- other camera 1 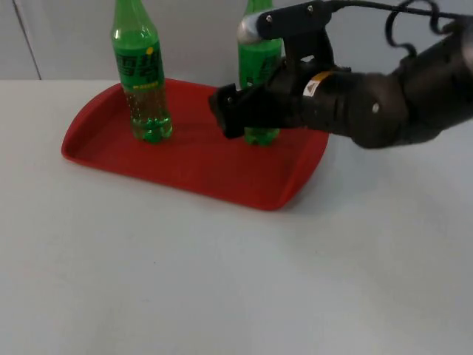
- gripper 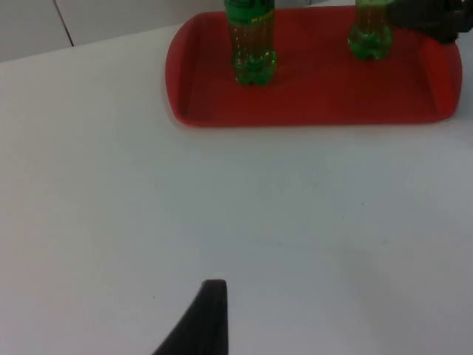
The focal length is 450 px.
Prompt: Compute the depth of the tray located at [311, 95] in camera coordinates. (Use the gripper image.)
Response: approx. 593 mm

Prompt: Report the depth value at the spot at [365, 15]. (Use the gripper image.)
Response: approx. 589 mm

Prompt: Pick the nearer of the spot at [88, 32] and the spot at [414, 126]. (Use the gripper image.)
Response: the spot at [414, 126]

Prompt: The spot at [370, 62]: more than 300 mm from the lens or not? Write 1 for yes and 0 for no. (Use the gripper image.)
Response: 1

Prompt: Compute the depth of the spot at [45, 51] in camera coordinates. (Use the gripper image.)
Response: approx. 705 mm

